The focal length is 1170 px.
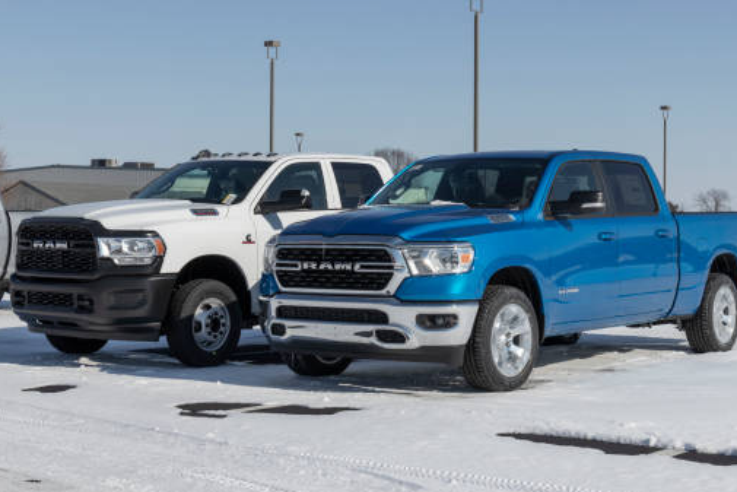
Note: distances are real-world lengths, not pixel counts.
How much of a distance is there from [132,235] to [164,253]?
312 mm

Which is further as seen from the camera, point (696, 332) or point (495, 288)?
point (696, 332)

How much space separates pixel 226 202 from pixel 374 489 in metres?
5.72

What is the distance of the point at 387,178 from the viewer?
12.5 meters

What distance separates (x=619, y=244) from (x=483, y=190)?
51.0 inches

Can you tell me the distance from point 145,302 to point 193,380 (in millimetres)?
858

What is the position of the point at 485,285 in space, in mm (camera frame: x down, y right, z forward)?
(288, 854, 8580)

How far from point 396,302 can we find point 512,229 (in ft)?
3.81

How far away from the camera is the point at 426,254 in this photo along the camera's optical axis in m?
8.38

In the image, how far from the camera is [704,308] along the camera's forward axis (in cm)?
1136

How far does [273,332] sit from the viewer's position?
916 centimetres

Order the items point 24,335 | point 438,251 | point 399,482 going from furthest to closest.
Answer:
point 24,335
point 438,251
point 399,482

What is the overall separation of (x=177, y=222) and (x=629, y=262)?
3.96 metres

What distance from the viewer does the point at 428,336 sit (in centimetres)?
833

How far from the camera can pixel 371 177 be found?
1232 cm

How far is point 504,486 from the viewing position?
5.73 m

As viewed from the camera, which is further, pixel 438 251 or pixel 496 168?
pixel 496 168

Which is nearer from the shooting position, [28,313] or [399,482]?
[399,482]

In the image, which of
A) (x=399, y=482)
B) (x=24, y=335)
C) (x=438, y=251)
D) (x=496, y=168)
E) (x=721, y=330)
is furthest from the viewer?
(x=24, y=335)

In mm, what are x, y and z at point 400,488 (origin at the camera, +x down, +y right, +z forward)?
(1178, 156, 5693)

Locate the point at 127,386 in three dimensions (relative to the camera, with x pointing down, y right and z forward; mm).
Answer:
(1123, -1930, 9425)

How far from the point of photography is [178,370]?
34.3 ft

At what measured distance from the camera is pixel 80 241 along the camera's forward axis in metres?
10.2
